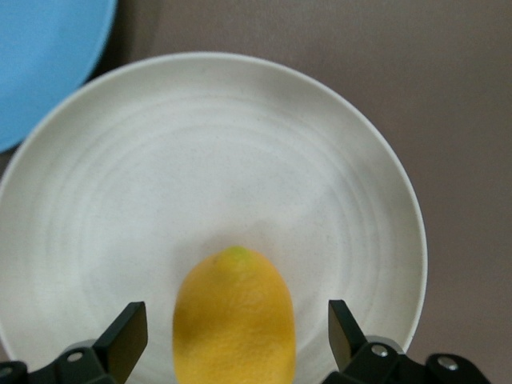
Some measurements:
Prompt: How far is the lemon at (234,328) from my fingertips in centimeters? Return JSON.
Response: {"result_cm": 3.7}

